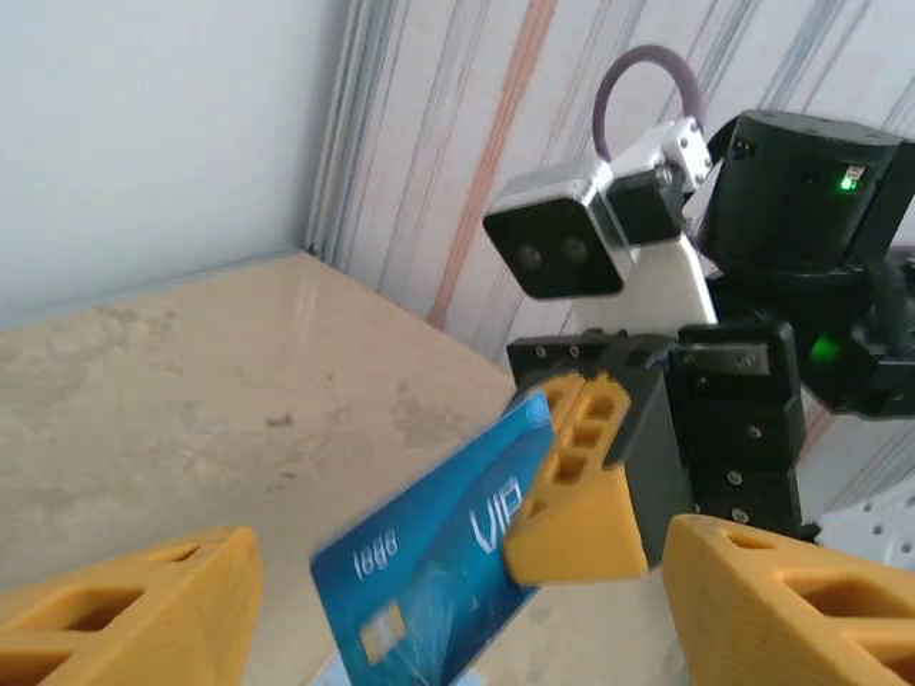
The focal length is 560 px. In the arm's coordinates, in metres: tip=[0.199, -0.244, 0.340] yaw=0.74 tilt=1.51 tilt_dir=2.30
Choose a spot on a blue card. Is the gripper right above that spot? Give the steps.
Blue card: pixel (429, 573)
Where the gripper would land: below the image
Error right in the image: about 0.005 m
Error up in the image: about 0.025 m
Image right, in the arm's axes = (cos(yaw), sin(yaw)) = (cos(0.74), sin(0.74)) = (0.738, 0.674)
Image up, in the arm's axes = (-sin(yaw), cos(yaw)) = (-0.674, 0.738)
Move = error right * image right + error up * image up = 0.005 * (0.738, 0.674) + 0.025 * (-0.674, 0.738) = (-0.013, 0.022) m
Target = tip + move = (0.199, -0.244) + (-0.013, 0.022) = (0.186, -0.222) m
Length of the move = sqrt((-0.013)^2 + 0.022^2) = 0.026 m
Lined up (within 0.02 m)? 0.026 >= 0.02, so no
